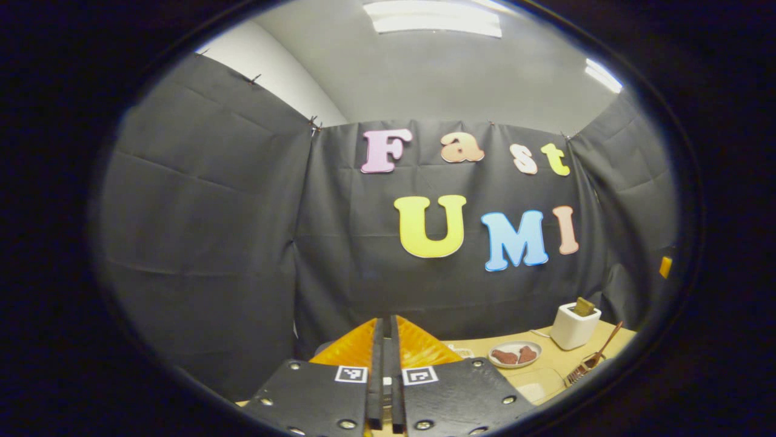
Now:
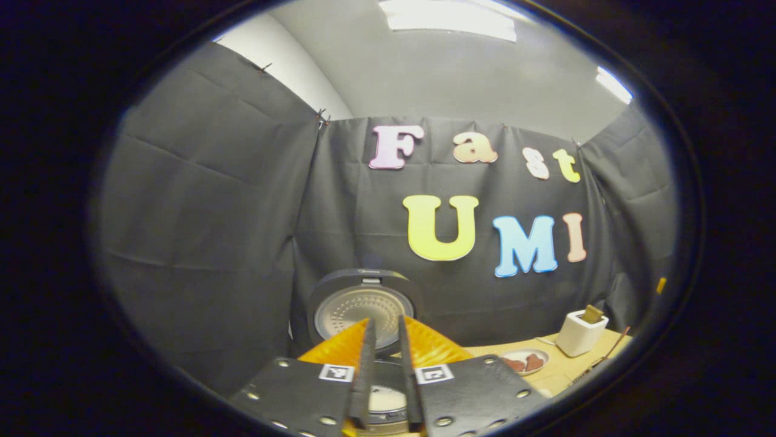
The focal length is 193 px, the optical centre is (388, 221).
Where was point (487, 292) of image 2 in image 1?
[479, 286]
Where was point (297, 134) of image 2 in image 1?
[292, 143]
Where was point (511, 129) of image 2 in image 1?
[498, 126]
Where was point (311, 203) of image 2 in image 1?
[308, 209]
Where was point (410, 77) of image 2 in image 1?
[398, 78]
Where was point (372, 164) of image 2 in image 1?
[363, 168]
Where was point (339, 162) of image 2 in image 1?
[332, 168]
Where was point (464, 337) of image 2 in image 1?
[458, 330]
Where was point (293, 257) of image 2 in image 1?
[294, 260]
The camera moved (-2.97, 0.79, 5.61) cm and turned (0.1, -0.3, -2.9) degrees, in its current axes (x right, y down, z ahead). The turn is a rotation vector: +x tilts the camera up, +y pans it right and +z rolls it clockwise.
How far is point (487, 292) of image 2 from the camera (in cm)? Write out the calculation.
Same point in image 1: (479, 286)
Lens distortion: too large to triangulate
Estimated depth ≈ 73.5 cm
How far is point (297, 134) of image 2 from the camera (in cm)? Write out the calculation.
Same point in image 1: (292, 143)
Lens distortion: too large to triangulate
Estimated depth ≈ 95.6 cm
